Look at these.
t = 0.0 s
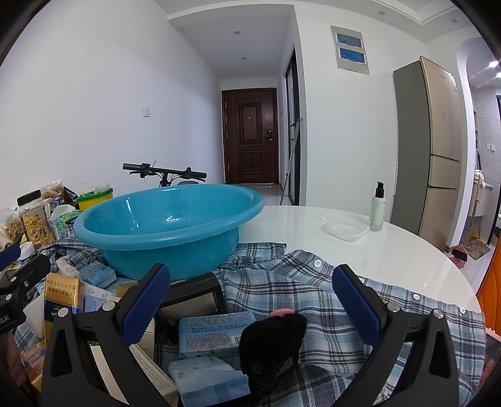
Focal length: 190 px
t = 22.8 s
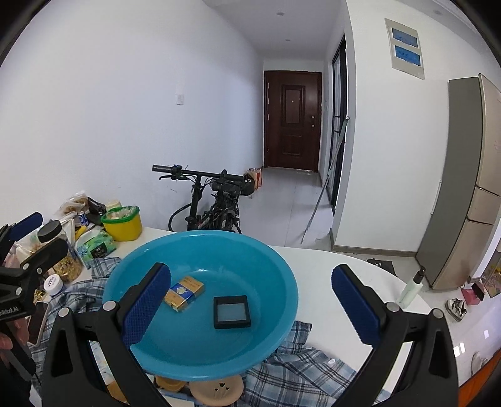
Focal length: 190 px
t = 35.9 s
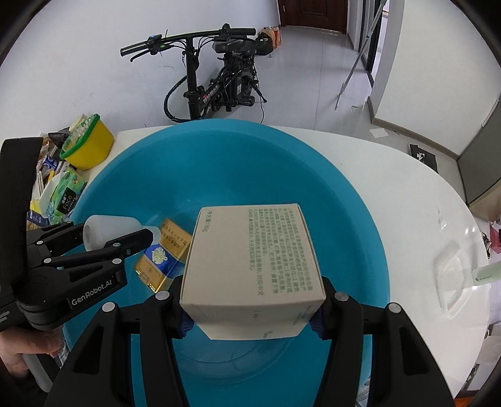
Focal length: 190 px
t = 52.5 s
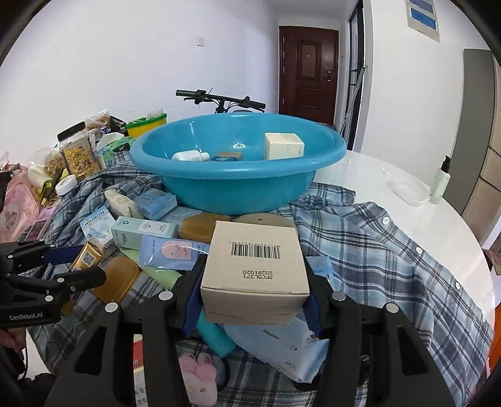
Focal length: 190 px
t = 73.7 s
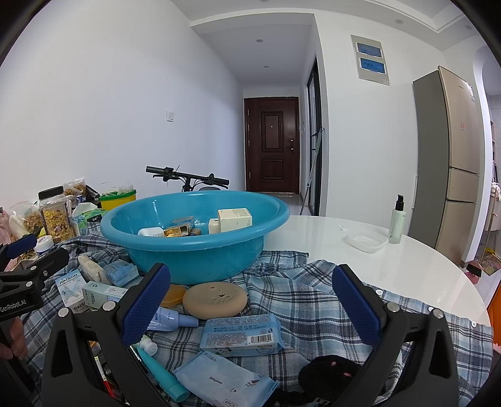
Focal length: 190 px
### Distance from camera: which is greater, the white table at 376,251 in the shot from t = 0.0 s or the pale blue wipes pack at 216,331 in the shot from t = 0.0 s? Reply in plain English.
The white table is the farther one.

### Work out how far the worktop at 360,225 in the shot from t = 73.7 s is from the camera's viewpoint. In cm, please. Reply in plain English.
49.8 centimeters from the camera.

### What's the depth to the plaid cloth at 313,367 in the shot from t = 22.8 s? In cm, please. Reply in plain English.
Roughly 23.3 centimeters.

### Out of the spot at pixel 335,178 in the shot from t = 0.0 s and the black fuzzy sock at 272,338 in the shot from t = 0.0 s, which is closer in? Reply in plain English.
Going with the black fuzzy sock at 272,338 in the shot from t = 0.0 s.

